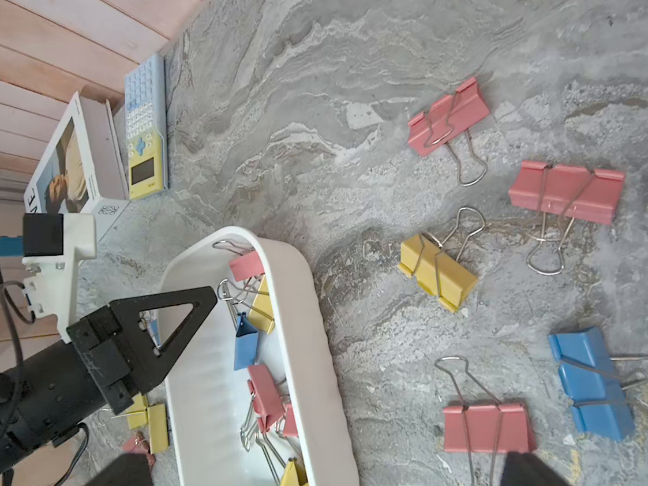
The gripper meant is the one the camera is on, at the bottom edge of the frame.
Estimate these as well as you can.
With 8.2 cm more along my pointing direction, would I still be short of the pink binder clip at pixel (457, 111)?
Yes
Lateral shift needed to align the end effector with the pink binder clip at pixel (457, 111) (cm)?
7.9 right
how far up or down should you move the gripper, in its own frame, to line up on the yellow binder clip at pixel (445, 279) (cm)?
3.8 down
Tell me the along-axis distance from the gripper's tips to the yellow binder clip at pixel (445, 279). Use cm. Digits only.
15.3
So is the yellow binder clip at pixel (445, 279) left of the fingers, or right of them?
right
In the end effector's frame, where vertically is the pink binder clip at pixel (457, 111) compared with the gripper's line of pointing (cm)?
5.3 up
